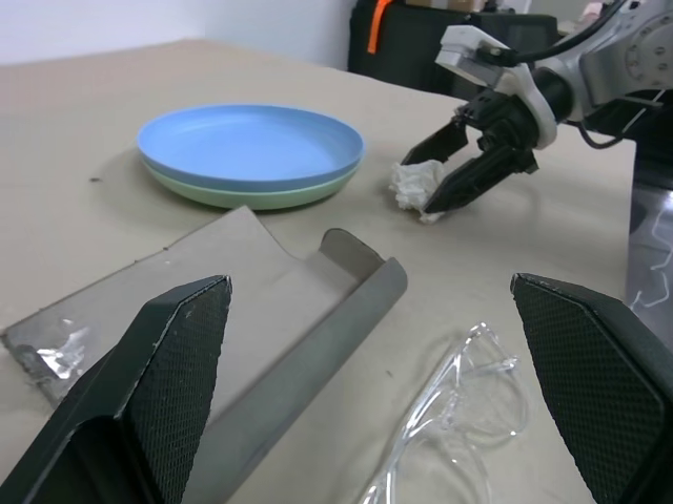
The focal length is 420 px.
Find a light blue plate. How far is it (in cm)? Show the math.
Location: (221, 147)
Endpoints: (140, 148), (364, 148)
Apparent size = 364 - 140 = 224 px
True size ≈ 18.5 cm
Distance from the camera = focal length * true size / apparent size = 420 * 18.5 / 224 = 34.7 cm
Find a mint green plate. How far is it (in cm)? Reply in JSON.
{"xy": [211, 196], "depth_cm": 29.0}
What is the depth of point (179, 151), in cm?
35.7
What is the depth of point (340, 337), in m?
0.19
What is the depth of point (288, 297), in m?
0.24
